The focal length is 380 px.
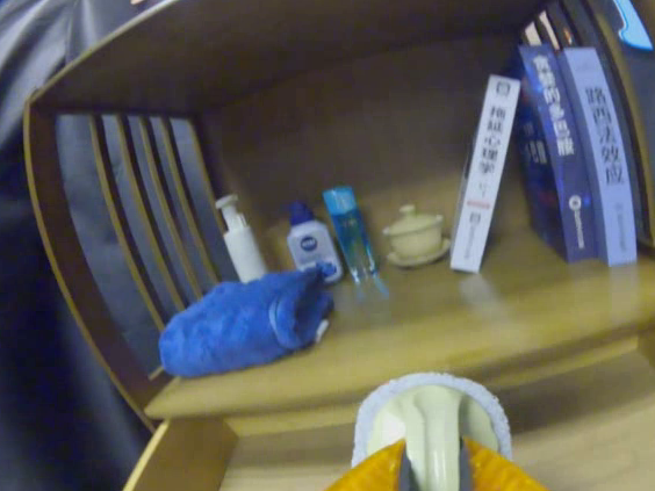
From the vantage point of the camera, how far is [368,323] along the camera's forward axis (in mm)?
352

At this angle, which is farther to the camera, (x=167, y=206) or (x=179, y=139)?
(x=179, y=139)

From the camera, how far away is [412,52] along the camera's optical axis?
494mm

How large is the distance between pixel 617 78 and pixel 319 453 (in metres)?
0.493

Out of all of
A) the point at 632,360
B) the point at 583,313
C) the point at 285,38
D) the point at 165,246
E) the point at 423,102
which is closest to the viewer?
the point at 583,313

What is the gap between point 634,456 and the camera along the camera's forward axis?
0.545 ft

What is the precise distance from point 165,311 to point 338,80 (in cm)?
42.4

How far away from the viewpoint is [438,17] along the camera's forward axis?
0.388 meters

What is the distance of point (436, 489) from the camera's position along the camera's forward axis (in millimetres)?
98

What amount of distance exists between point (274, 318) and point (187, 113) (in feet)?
1.394

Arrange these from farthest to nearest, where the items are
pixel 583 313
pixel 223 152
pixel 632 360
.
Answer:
pixel 223 152 → pixel 632 360 → pixel 583 313

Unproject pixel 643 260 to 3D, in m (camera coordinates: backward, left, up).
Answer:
(-0.270, -0.294, -0.006)

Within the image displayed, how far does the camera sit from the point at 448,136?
0.513 metres

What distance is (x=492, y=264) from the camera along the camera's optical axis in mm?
401

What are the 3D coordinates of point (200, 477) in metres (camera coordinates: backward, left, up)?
(-0.291, 0.144, -0.242)

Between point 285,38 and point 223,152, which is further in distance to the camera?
point 223,152

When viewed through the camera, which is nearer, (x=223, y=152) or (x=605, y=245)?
(x=605, y=245)

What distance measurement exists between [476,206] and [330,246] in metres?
0.212

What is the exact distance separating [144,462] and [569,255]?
46.5cm

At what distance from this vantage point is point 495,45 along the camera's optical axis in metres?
0.464

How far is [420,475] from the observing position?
0.105 m

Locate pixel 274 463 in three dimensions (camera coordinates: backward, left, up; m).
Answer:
(-0.318, 0.068, -0.238)

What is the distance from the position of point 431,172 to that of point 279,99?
0.879 ft
